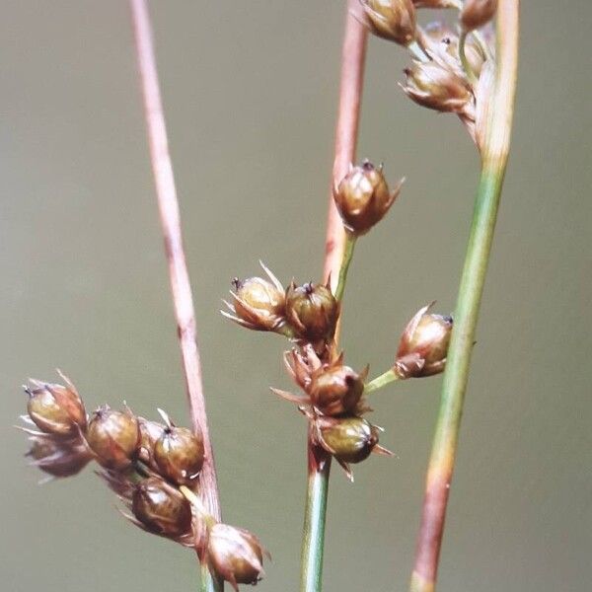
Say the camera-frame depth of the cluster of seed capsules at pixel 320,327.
approximately 0.059 m
